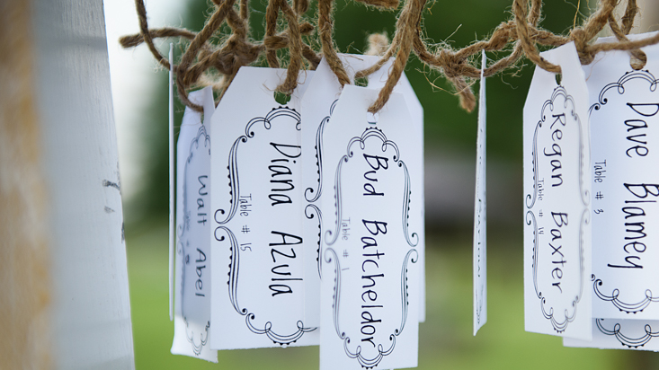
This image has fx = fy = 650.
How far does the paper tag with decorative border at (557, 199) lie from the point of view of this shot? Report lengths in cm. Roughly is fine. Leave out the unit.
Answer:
21
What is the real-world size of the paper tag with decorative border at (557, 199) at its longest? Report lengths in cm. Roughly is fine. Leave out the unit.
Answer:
9
